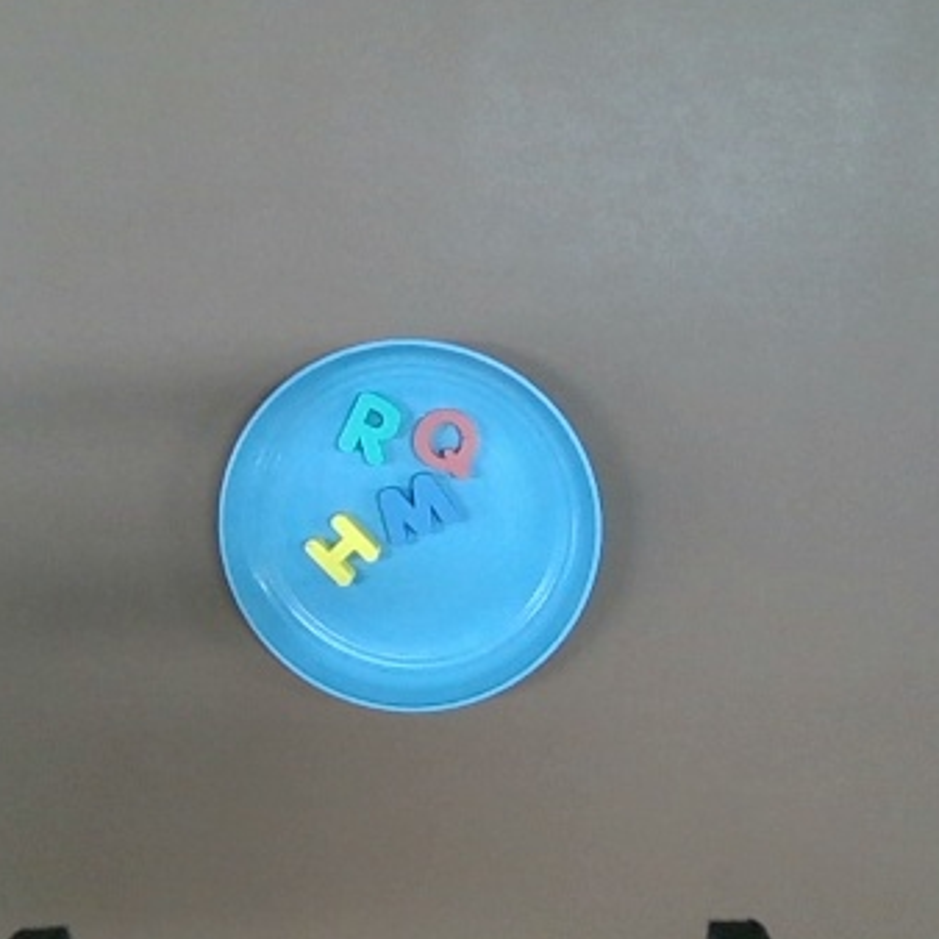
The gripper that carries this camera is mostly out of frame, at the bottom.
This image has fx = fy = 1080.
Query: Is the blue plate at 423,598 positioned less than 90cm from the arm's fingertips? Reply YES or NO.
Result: YES
